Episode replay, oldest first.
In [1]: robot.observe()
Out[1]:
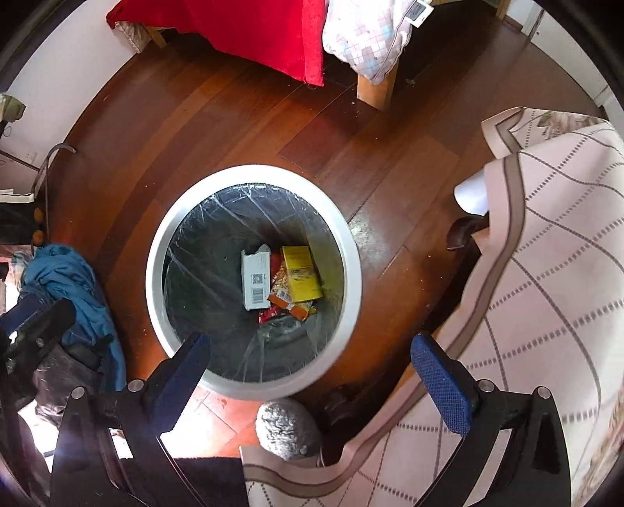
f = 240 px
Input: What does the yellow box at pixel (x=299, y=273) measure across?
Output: I'd put it at 50mm.
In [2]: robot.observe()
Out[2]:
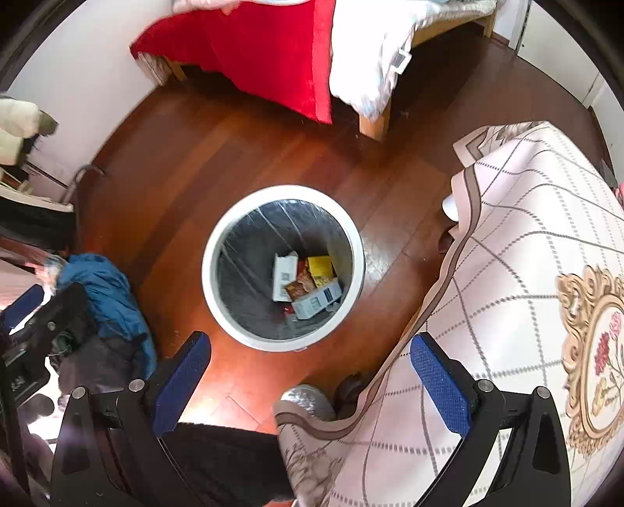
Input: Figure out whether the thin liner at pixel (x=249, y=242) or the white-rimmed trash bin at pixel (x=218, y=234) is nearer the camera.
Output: That's the white-rimmed trash bin.
